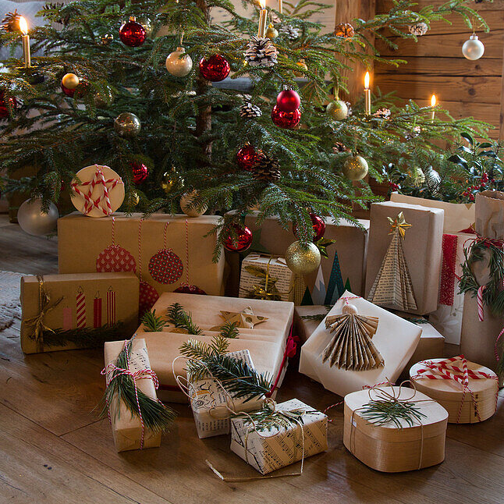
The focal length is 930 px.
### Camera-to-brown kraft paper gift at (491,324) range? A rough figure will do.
1.8 metres

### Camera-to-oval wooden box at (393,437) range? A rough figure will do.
1.5 metres

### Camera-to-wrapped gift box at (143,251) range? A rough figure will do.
2.0 metres

